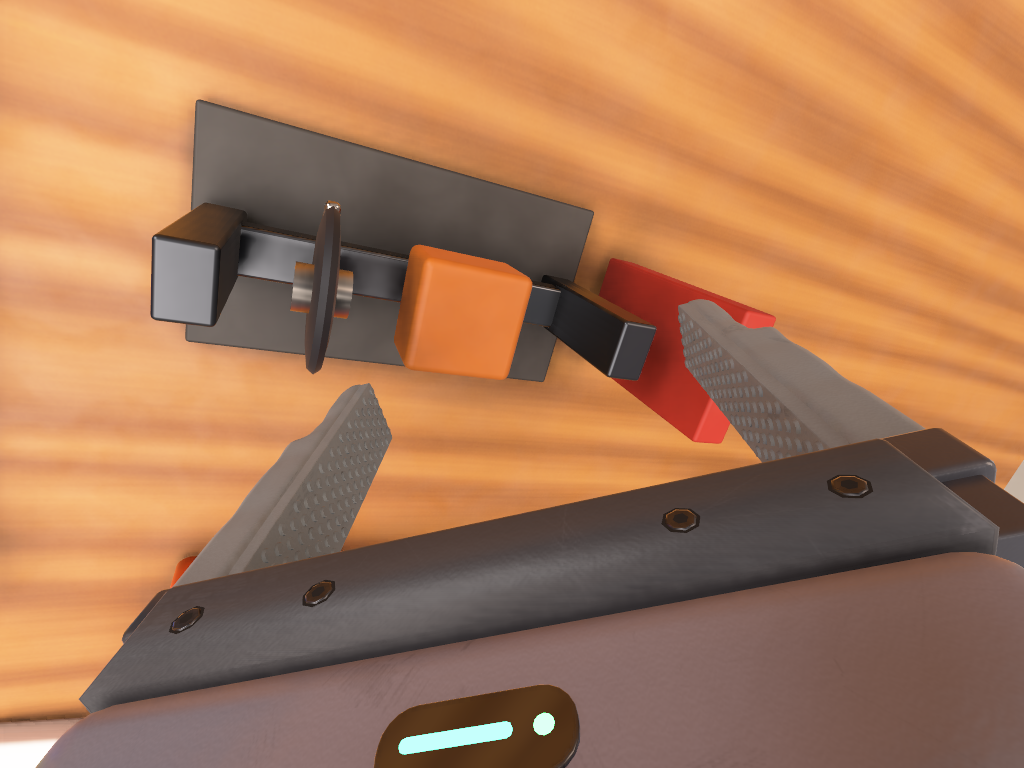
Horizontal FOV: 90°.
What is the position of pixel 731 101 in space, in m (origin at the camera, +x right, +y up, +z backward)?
(0.145, 0.186, -0.340)

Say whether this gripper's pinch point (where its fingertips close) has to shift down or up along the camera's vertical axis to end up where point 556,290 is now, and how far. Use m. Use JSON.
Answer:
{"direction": "up", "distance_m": 0.052}

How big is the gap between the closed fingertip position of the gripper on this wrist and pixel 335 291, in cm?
7.6

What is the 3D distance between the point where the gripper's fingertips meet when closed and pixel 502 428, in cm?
20.1

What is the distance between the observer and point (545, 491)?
0.423 m

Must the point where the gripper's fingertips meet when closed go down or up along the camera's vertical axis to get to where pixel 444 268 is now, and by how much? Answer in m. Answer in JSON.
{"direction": "up", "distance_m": 0.044}

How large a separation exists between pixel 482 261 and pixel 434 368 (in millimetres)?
54

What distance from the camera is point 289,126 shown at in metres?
0.254

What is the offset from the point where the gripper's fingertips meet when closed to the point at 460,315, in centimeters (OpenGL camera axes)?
(-2.7, 2.6, -3.4)

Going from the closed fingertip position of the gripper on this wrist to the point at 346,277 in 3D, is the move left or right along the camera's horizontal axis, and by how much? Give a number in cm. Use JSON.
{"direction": "left", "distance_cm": 7.3}

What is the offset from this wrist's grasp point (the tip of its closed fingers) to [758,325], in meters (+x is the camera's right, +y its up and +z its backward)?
(0.111, 0.024, -0.057)

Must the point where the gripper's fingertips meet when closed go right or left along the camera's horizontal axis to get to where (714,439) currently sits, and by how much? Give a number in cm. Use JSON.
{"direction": "right", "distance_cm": 9.9}

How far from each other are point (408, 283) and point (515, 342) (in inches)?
2.15

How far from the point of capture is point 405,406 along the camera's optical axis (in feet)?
1.143

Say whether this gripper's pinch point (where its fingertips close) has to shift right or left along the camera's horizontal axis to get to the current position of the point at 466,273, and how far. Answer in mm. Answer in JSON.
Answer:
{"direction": "left", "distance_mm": 24}

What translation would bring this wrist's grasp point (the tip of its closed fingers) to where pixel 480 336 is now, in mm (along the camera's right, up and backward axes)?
(-19, 18, -42)

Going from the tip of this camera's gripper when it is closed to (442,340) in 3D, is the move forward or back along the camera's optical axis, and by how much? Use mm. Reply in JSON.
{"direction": "forward", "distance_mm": 36}

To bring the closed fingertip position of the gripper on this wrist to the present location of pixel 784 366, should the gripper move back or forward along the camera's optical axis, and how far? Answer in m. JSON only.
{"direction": "back", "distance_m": 0.070}

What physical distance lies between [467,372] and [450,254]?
5.3cm

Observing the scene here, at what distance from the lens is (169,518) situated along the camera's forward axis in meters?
0.323
